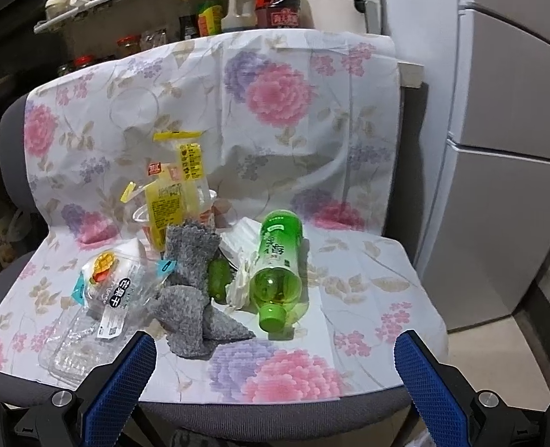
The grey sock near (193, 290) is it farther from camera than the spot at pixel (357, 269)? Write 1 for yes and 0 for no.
0
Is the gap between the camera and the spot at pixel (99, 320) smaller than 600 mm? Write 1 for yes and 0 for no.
1
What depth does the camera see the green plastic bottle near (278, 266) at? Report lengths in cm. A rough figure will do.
Approx. 34 cm
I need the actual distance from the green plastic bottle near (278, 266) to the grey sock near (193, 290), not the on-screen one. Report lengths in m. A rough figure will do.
Approx. 0.10 m
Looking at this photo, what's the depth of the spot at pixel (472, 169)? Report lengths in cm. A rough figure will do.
Approx. 51 cm
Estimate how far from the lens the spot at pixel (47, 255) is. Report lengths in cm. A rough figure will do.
Approx. 45 cm
